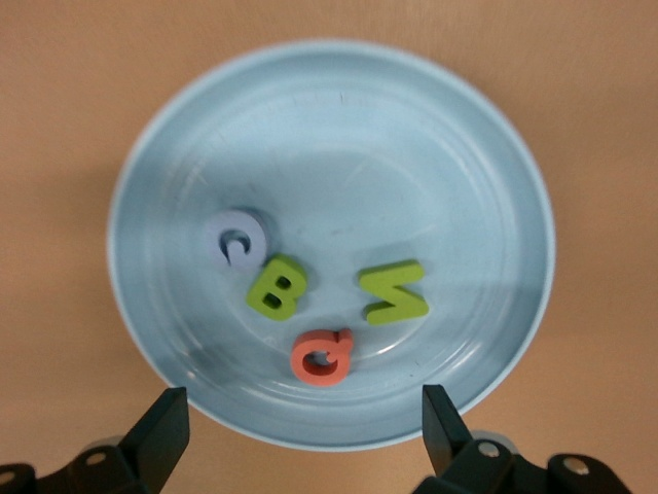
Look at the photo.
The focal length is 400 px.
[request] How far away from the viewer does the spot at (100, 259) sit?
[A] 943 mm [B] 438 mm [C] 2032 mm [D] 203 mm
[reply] [D] 203 mm
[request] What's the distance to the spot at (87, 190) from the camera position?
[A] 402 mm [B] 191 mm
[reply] [B] 191 mm
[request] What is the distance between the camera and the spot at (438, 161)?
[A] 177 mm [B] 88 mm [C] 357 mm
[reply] [A] 177 mm
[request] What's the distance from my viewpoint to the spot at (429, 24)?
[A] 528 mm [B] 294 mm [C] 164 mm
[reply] [C] 164 mm
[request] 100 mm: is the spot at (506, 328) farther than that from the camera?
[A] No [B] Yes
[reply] [B] Yes
